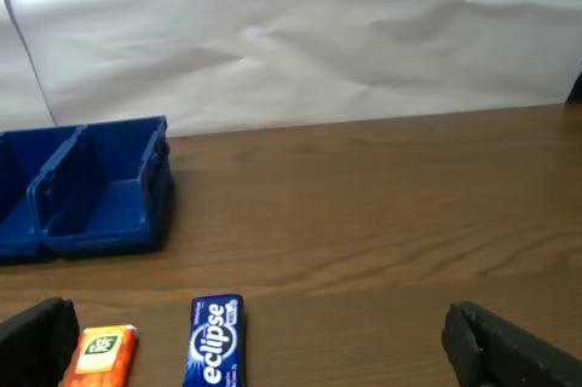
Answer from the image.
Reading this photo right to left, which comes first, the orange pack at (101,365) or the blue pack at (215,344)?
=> the blue pack
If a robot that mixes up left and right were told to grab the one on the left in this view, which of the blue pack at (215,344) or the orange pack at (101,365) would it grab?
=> the blue pack
